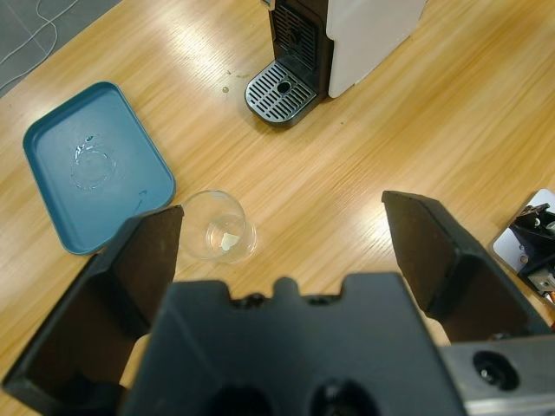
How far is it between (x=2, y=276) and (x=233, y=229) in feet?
1.092

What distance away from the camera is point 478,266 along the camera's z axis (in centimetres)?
7.1

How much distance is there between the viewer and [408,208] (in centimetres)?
10.1

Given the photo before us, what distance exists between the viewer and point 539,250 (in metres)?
0.280

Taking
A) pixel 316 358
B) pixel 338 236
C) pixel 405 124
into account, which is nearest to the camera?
pixel 316 358

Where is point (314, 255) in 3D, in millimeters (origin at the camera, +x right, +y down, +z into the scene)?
(39, 38, 322)

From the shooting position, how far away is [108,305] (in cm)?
7.5

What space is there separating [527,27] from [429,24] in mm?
154

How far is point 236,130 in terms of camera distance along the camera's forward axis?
14.52 inches

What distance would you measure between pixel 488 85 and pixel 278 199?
33.7 centimetres

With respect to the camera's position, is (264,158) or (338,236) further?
(264,158)

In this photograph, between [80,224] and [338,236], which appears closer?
[338,236]

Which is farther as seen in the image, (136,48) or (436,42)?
(136,48)

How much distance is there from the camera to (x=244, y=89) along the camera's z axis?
38.2 cm

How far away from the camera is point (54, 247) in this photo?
13.73 inches

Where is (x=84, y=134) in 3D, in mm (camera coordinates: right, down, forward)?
(-298, -135, 383)

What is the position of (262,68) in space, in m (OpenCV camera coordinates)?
(-0.032, -0.235, 0.388)

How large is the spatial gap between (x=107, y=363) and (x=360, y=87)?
0.413m

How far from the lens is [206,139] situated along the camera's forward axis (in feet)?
1.211

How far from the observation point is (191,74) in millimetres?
395

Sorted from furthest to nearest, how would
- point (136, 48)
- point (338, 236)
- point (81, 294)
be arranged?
point (136, 48) > point (338, 236) > point (81, 294)

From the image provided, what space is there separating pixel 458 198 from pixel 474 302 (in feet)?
1.008

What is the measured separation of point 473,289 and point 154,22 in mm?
568
